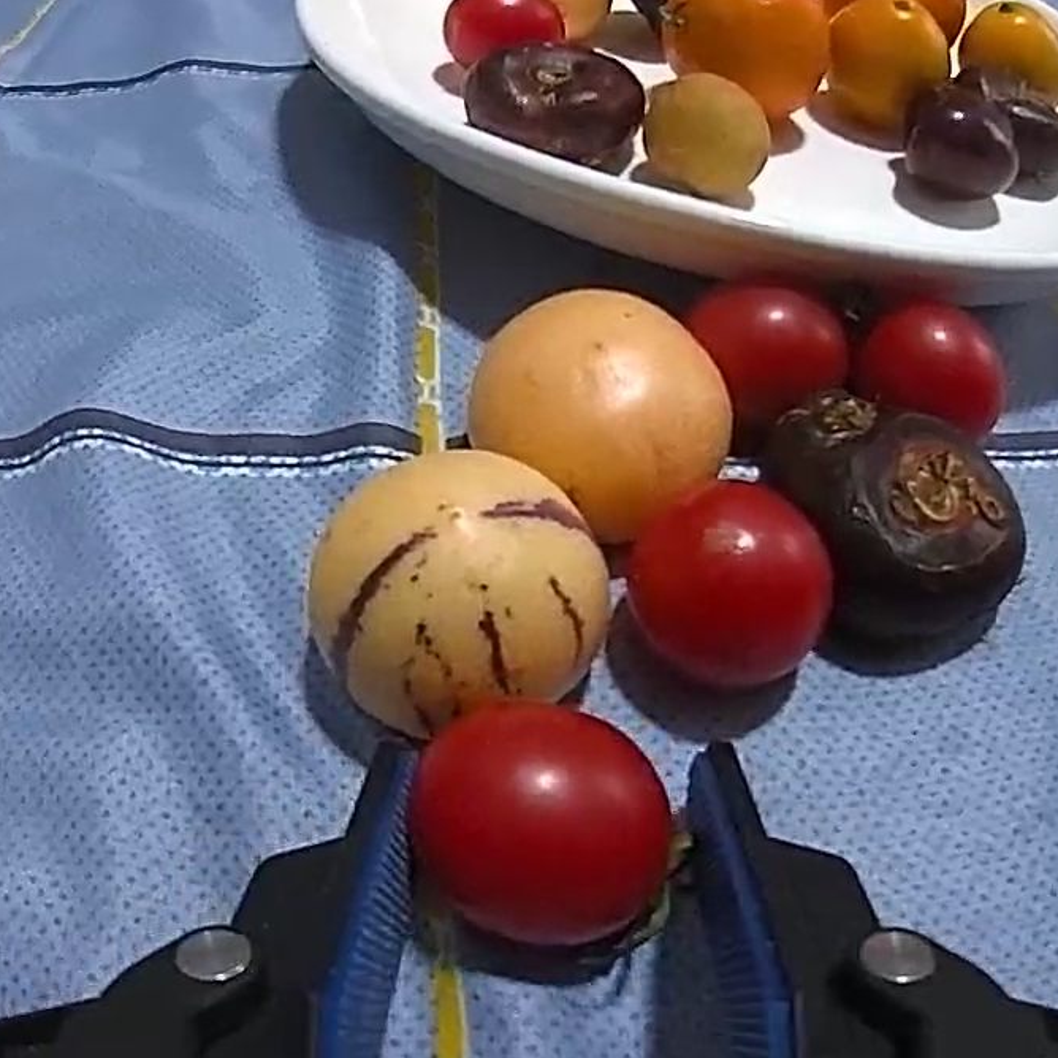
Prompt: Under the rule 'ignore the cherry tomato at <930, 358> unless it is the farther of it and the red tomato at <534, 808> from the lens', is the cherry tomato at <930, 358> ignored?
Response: no

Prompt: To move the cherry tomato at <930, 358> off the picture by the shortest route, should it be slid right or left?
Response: right

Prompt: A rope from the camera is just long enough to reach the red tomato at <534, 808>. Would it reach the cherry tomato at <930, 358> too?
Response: no

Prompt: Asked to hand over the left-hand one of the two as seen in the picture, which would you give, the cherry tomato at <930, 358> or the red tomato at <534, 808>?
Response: the red tomato

